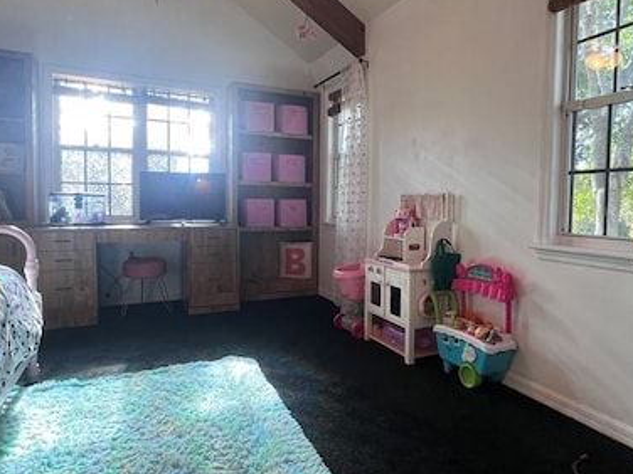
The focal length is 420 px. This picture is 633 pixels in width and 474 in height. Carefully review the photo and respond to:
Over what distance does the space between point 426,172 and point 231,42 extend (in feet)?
8.99

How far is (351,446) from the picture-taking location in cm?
183

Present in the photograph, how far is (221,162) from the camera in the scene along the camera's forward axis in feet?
14.9

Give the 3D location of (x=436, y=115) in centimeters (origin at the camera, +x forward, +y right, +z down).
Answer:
(284, 85, -86)

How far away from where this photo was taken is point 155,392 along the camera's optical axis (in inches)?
93.4

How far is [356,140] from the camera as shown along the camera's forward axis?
3.79 meters

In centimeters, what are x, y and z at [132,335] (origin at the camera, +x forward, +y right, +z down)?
(344, -139, 75)

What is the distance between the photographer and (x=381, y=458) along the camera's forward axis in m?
1.74

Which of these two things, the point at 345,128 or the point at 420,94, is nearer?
the point at 420,94

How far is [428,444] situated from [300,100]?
3.78 meters

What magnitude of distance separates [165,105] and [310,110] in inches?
57.9

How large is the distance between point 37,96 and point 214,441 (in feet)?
11.8

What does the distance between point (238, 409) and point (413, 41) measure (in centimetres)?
273

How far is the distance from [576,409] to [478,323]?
66 centimetres

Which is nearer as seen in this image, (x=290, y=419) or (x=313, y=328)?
(x=290, y=419)

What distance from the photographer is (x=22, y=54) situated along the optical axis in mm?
3664

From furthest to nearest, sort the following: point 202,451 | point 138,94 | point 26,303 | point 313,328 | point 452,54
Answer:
point 138,94, point 313,328, point 452,54, point 26,303, point 202,451

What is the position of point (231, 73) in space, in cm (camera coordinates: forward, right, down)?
(452, -87, -175)

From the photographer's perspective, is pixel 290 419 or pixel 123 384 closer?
pixel 290 419

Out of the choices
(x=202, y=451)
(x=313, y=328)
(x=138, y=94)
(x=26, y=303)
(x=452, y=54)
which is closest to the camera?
(x=202, y=451)

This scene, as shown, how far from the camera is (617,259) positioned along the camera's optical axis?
68.4 inches

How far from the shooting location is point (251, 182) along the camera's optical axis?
441 centimetres

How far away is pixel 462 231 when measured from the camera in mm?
2676
